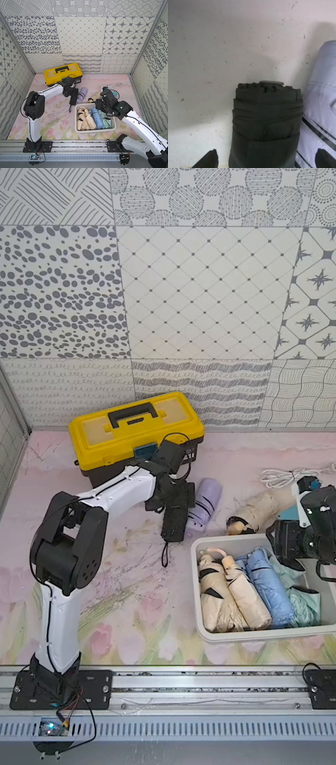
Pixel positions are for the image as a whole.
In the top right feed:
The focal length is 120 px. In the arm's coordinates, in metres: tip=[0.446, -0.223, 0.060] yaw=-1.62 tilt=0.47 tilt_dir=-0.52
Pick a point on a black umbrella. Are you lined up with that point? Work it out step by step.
Black umbrella: at (265, 116)
Spot straight below the gripper: (266, 156)
Error right in the image ≈ -0.003 m
Error up in the image ≈ 0.034 m
Image right, in the arm's axes = (cos(yaw), sin(yaw)) = (cos(-1.62), sin(-1.62)) = (-0.049, -0.999)
Image up, in the arm's axes = (-sin(yaw), cos(yaw)) = (0.999, -0.049)
Move = error right × image right + error up × image up = -0.003 × (-0.049, -0.999) + 0.034 × (0.999, -0.049) = (0.034, 0.001) m
Goal = tip + move = (0.446, -0.223) + (0.034, 0.001) = (0.480, -0.222) m
Distance to move = √(0.034² + 0.001²) = 0.034 m
Lined up (within 0.02 m)? 0.034 ≥ 0.02, so no
